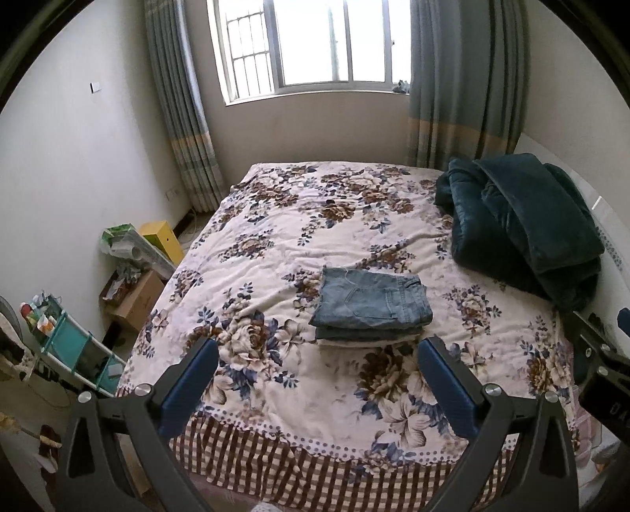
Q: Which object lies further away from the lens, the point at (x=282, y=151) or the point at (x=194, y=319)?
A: Seen from the camera, of the point at (x=282, y=151) and the point at (x=194, y=319) the further one is the point at (x=282, y=151).
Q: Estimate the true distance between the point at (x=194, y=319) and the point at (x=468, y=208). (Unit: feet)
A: A straight line from the point at (x=194, y=319) to the point at (x=468, y=208) would be 4.0 ft long.
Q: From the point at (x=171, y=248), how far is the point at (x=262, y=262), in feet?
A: The point at (x=171, y=248) and the point at (x=262, y=262) sit about 3.8 ft from each other.
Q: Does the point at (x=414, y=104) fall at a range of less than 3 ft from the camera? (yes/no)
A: No
